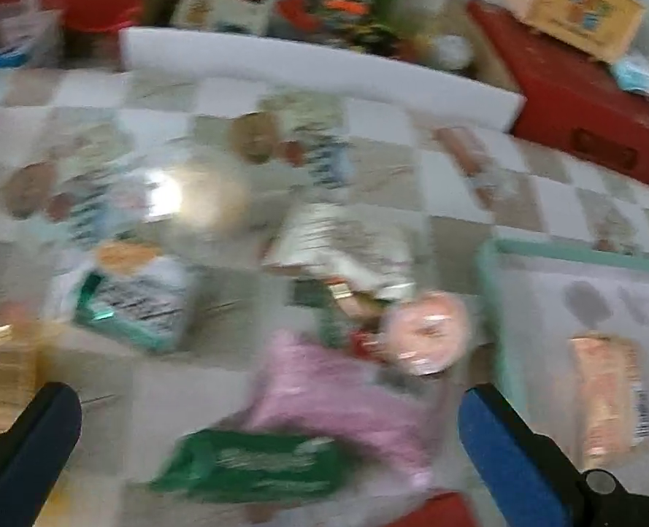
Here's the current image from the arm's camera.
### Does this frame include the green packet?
yes

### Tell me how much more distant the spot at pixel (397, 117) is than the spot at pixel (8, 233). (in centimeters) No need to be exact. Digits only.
14

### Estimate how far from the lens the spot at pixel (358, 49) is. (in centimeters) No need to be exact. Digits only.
51

